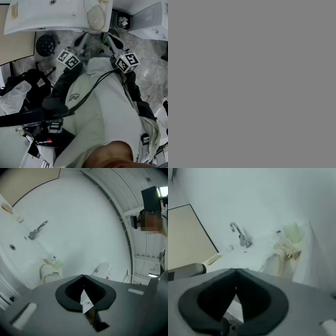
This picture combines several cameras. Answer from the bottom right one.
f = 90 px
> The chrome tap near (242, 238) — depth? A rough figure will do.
71 centimeters
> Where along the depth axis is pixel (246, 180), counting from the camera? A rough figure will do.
50 centimeters
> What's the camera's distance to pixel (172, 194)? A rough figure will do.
111 centimeters
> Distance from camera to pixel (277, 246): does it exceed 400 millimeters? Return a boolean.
true
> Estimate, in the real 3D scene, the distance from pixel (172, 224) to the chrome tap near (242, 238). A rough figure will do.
118 centimeters
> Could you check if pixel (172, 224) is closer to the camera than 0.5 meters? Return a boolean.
false
